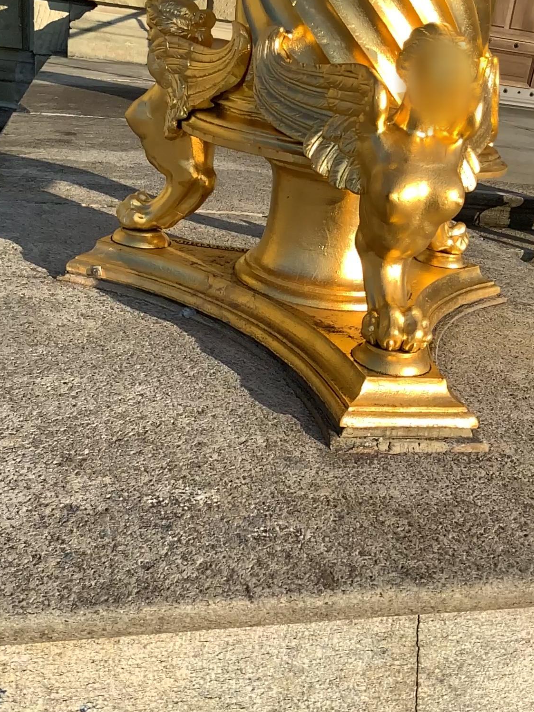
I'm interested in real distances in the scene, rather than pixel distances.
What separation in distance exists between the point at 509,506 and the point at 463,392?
304 mm

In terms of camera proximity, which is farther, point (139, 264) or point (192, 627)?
point (139, 264)

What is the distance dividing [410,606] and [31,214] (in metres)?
1.46

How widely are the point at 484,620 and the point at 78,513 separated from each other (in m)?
0.55

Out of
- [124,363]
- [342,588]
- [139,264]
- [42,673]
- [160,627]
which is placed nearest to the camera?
[160,627]

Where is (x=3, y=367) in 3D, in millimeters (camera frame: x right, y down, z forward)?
(-367, 16, 1067)

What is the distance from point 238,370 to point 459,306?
626 mm

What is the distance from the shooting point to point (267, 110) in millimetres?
1072

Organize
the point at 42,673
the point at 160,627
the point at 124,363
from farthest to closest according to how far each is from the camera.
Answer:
1. the point at 124,363
2. the point at 42,673
3. the point at 160,627

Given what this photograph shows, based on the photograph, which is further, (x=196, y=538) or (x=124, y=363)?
(x=124, y=363)

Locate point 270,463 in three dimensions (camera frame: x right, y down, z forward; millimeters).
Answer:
(5, 130, 907)

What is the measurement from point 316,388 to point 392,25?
50cm

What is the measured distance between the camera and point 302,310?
46.8 inches

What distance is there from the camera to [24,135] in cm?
268

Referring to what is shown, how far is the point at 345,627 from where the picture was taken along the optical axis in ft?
2.98

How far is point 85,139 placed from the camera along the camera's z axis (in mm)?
2736

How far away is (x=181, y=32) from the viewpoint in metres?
1.32

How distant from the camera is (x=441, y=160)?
962mm

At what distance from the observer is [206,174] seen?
1386 millimetres

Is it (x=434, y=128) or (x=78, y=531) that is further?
(x=434, y=128)

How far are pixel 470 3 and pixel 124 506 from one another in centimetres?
84

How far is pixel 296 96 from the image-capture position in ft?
3.43

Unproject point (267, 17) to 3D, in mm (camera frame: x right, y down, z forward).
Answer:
(1, -482, 1098)
